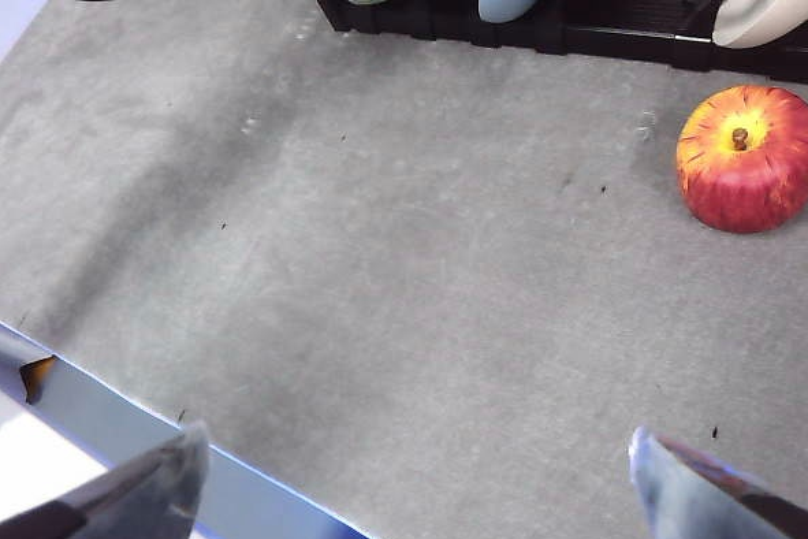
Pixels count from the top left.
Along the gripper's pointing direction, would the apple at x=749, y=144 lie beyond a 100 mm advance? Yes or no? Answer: Yes
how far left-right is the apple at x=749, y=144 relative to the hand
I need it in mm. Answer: right 163
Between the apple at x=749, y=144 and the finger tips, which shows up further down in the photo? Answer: The finger tips
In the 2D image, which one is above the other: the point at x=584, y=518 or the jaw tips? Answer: The jaw tips
